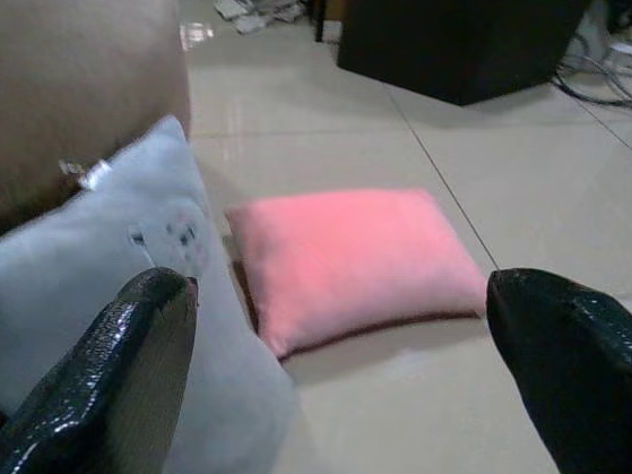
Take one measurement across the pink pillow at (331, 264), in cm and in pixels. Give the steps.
Physical span ≈ 31.5 cm
Endpoints: (248, 283), (457, 237)
Apparent span = √((457 − 248)² + (283 − 237)²) = 214 px
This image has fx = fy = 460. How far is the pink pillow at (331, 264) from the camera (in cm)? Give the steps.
Depth = focal length × physical span ÷ apparent span = 460 × 31.5 ÷ 214 = 67.7 cm
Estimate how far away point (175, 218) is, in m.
0.369
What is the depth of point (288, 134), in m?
0.990
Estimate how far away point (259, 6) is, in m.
1.375
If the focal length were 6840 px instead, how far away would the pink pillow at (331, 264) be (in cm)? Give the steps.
Depth = focal length × physical span ÷ apparent span = 6840 × 31.5 ÷ 214 = 1006.8 cm
